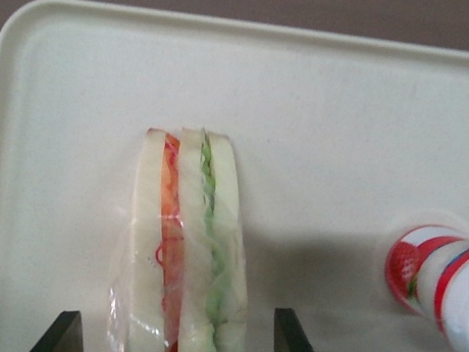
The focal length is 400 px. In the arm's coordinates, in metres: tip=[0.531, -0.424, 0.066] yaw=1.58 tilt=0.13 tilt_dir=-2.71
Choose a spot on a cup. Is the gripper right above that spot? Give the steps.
Cup: at (466, 287)
Where the gripper would land: (174, 302)
Offset right in the image ≈ 0.111 m
Offset up in the image ≈ 0.010 m
Image right, in the arm's axes = (cos(yaw), sin(yaw)) = (cos(1.58), sin(1.58)) = (-0.009, 1.000)
Image up, in the arm's axes = (-sin(yaw), cos(yaw)) = (-1.000, -0.009)
Move = offset right · image right + offset up · image up = 0.111 · (-0.009, 1.000) + 0.010 · (-1.000, -0.009) = (-0.011, 0.111) m
New position = tip + move = (0.531, -0.424) + (-0.011, 0.111) = (0.520, -0.313) m
Distance to move = √((-0.011)² + 0.111²) = 0.112 m
Lined up (within 0.02 m)? 0.112 ≥ 0.02, so no
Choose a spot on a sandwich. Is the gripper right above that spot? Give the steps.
Sandwich: at (181, 283)
Where the gripper would land: (174, 302)
Offset right in the image ≈ 0.005 m
Offset up in the image ≈ 0.014 m
Image right, in the arm's axes = (cos(yaw), sin(yaw)) = (cos(1.58), sin(1.58)) = (-0.009, 1.000)
Image up, in the arm's axes = (-sin(yaw), cos(yaw)) = (-1.000, -0.009)
Move = offset right · image right + offset up · image up = 0.005 · (-0.009, 1.000) + 0.014 · (-1.000, -0.009) = (-0.014, 0.005) m
New position = tip + move = (0.531, -0.424) + (-0.014, 0.005) = (0.517, -0.419) m
Distance to move = √((-0.014)² + 0.005²) = 0.015 m
Lined up (within 0.02 m)? 0.015 < 0.02, so yes
